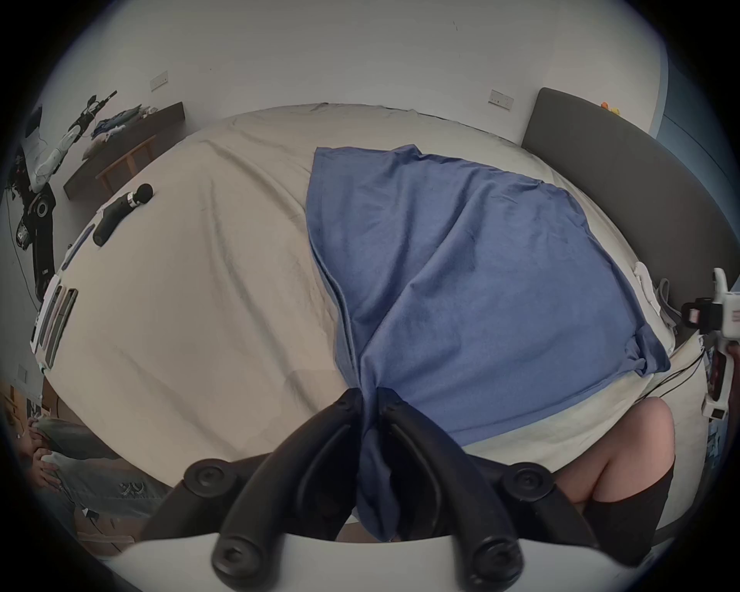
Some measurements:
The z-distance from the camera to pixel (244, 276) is 19 centimeters.
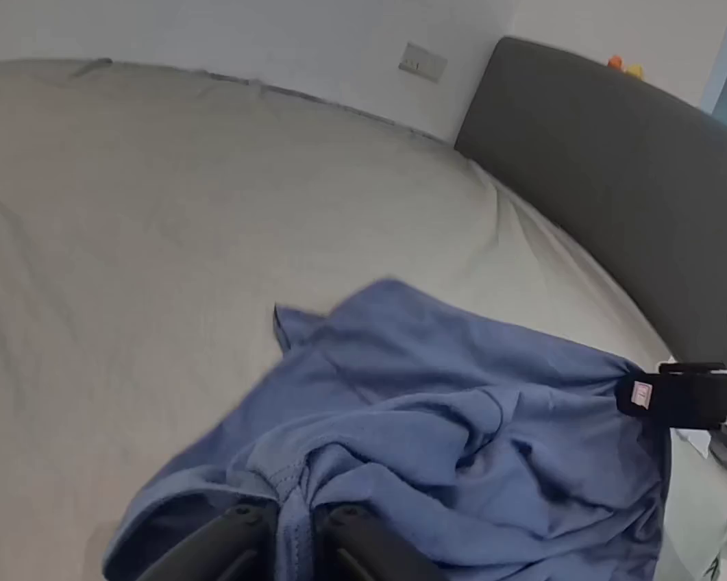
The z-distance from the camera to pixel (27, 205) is 29 centimeters.
